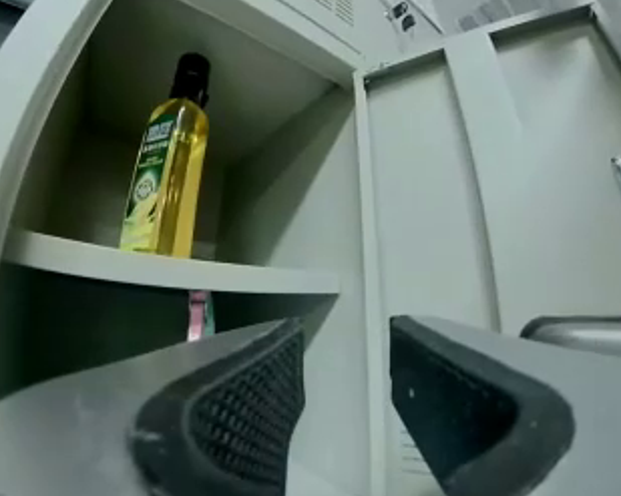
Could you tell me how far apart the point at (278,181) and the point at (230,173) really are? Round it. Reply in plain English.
0.19 m or so.
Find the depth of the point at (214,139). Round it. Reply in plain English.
It's 0.46 m away.
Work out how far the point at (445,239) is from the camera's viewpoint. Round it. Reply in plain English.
Roughly 0.23 m from the viewpoint.
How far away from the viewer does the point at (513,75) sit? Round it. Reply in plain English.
Its depth is about 0.21 m.
